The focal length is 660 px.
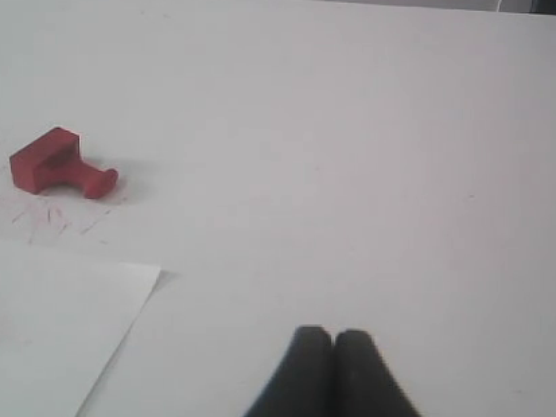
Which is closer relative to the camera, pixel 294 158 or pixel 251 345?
pixel 251 345

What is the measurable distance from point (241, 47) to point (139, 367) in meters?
0.353

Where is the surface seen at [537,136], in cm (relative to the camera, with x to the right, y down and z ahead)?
(18.8, -5.2, 46.9)

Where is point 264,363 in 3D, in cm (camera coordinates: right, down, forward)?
(-0.6, 7.3, 31.5)

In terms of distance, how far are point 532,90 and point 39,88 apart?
389 mm

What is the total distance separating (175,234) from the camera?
391 millimetres

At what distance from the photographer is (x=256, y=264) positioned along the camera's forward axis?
0.369 meters

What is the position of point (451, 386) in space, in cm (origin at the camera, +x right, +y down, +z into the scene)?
(8.0, 8.2, 30.1)

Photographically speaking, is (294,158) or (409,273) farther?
(294,158)

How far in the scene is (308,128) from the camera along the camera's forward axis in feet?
1.581

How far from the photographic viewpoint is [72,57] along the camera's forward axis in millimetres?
576

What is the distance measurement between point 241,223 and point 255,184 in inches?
1.58

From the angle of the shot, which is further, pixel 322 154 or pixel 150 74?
pixel 150 74

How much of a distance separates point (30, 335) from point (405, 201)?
22.3cm

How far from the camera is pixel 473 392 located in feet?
0.978

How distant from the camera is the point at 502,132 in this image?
1.555 feet

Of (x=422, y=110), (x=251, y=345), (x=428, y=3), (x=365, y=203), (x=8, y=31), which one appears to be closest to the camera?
(x=251, y=345)

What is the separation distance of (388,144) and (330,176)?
0.058 m

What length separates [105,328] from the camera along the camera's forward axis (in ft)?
1.105

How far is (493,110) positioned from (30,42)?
39.8cm

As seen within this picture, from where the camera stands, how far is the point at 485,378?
30.3 centimetres

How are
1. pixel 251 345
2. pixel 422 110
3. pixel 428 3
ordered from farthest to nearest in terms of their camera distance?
pixel 428 3
pixel 422 110
pixel 251 345

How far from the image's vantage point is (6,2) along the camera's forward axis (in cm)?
67.2
